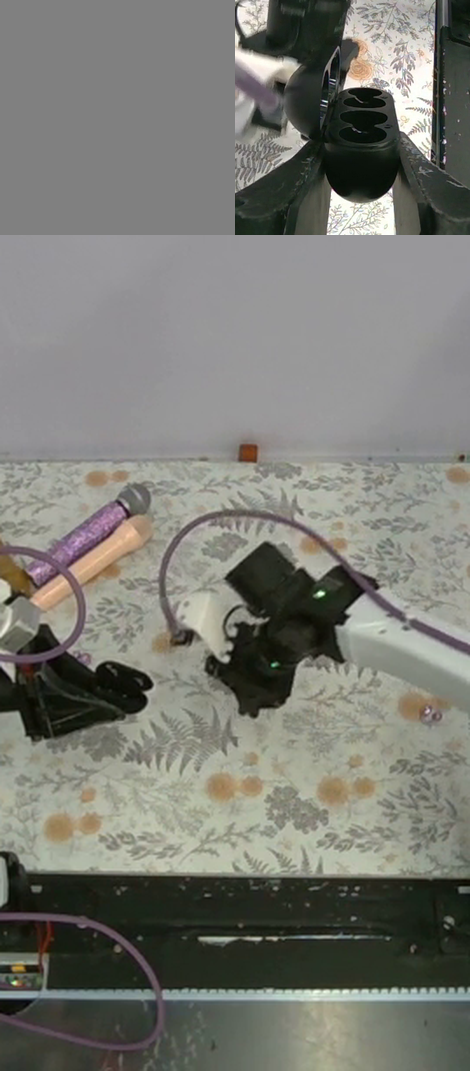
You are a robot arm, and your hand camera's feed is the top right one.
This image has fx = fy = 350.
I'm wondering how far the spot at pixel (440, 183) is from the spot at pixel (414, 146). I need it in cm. 3.4 cm
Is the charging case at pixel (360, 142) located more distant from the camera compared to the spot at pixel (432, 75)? nope
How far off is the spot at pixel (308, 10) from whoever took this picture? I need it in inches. 9.1 in
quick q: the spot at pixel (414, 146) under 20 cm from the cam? yep
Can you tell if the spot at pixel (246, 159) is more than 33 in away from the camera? nope
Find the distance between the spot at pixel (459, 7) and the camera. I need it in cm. 58.2 cm
